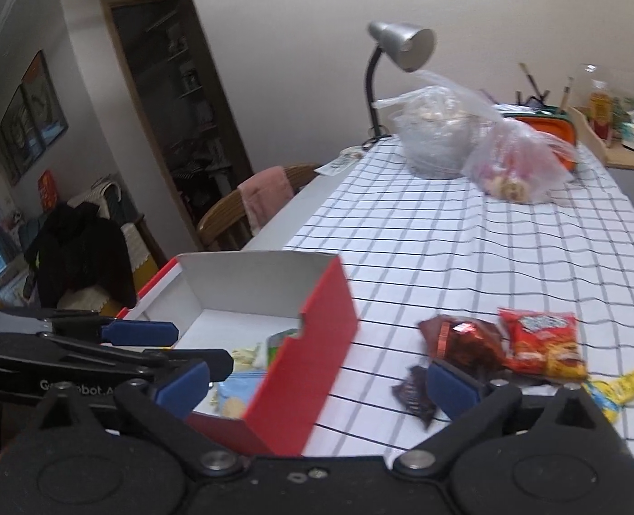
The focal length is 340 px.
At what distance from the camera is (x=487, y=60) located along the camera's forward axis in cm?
82.1

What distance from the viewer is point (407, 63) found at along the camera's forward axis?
72.7 centimetres

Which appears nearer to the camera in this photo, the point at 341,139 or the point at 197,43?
the point at 341,139

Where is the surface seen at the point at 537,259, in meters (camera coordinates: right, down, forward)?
(0.322, -0.003, 0.418)

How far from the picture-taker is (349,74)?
103.9cm

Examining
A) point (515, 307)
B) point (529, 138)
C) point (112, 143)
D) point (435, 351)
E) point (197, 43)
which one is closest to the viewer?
point (435, 351)

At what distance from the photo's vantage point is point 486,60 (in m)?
0.823

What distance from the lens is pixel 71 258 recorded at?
1424mm

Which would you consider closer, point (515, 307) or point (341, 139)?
point (515, 307)

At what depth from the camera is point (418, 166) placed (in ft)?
2.478

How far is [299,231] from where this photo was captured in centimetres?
68.1

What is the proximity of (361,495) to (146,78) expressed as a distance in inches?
148.02

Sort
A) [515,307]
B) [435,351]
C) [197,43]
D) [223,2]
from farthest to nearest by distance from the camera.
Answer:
1. [197,43]
2. [223,2]
3. [515,307]
4. [435,351]

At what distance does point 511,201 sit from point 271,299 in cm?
47.7

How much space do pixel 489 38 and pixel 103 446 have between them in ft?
3.835

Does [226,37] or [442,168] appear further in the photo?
[226,37]

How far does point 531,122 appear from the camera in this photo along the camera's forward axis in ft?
1.804

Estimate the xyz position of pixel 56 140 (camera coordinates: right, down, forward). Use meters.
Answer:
(-1.993, -0.952, 1.909)

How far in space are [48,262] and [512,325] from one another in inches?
76.88

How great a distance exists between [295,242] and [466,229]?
0.317m

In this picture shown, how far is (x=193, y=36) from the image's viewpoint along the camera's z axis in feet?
7.499

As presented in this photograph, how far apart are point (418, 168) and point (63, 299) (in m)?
1.736

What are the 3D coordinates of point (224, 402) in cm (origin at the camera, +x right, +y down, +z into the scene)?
(-10.0, 15.3, 32.6)
